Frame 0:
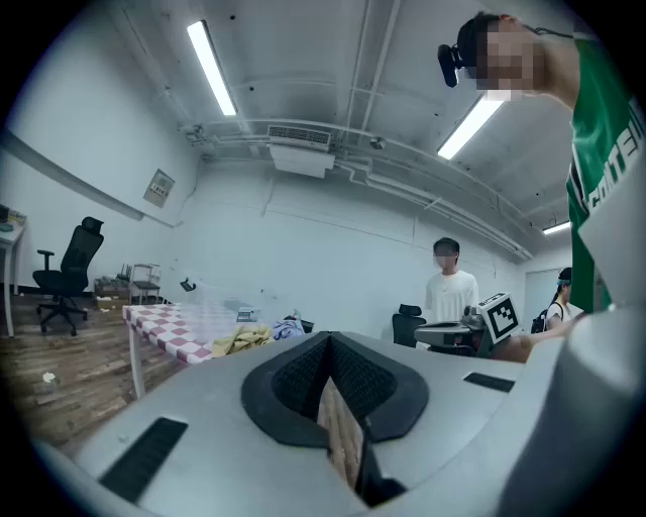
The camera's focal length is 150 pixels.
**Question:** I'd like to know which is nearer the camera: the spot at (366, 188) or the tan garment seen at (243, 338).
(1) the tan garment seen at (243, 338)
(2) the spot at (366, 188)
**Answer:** 1

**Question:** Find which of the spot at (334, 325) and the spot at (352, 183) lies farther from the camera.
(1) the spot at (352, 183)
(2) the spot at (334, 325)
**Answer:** 1

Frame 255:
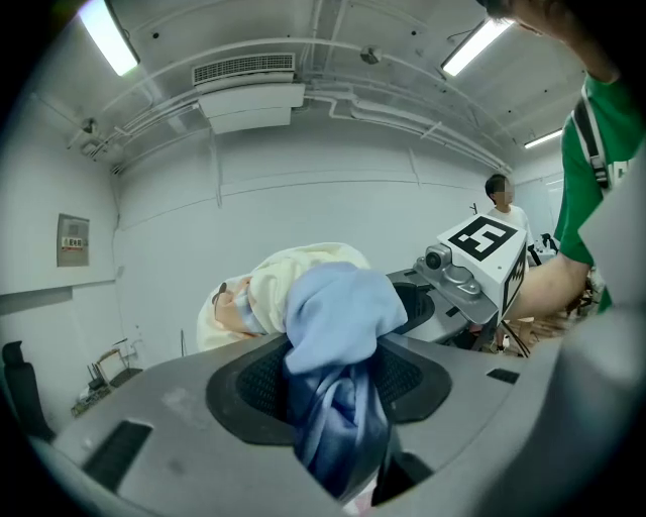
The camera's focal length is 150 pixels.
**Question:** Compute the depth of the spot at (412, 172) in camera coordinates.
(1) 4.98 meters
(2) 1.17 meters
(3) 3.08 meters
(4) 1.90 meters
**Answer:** 4

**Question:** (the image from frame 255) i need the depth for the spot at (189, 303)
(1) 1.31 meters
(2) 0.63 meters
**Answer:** 1

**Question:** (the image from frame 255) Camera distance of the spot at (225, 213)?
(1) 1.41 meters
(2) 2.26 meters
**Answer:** 1

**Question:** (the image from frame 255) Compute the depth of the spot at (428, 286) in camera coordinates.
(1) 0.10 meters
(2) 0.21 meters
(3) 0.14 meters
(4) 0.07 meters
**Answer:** 3

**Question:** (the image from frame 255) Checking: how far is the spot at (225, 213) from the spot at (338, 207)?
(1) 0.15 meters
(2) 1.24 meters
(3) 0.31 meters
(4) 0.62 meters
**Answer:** 2

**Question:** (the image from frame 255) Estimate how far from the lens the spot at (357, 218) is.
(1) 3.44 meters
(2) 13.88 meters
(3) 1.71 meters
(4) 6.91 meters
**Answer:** 3

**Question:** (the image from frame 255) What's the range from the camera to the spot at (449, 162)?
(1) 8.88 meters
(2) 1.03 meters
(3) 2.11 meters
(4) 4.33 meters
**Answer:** 3

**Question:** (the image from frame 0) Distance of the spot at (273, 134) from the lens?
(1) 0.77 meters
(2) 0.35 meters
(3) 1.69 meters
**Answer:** 3

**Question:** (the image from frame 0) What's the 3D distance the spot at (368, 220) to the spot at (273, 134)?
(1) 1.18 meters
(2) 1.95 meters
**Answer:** 2

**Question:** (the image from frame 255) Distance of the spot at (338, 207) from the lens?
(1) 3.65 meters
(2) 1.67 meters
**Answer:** 2

